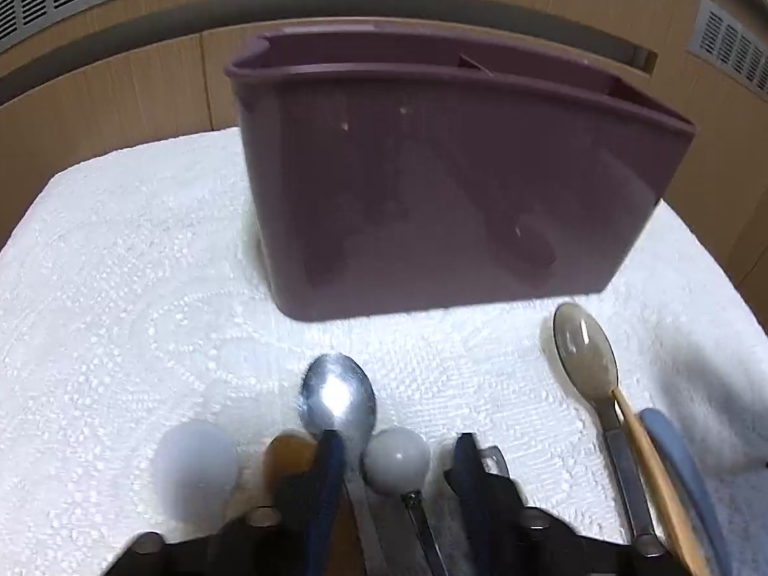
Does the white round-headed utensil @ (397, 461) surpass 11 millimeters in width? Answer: Yes.
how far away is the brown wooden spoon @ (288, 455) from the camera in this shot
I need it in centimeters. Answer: Approx. 12.2 centimeters.
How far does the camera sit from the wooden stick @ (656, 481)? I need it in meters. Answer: Approx. 0.127 meters.
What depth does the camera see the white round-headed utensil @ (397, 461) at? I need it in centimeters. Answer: Approx. 11.6 centimeters.
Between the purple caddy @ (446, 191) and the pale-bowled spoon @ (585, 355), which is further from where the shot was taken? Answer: The pale-bowled spoon.
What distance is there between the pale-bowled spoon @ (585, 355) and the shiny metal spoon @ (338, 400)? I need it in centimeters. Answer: Approx. 10.2 centimeters.
